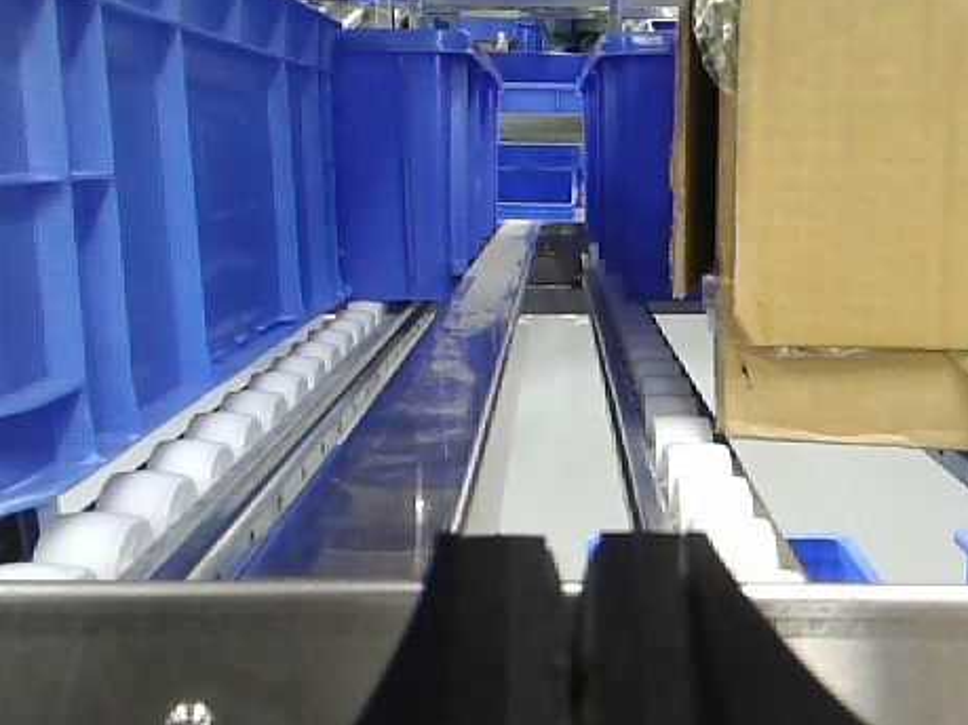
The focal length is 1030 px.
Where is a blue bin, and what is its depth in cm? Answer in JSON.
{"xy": [414, 91], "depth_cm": 64.7}
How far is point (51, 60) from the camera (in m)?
0.269
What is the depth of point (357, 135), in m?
0.641
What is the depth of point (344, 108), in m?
0.635
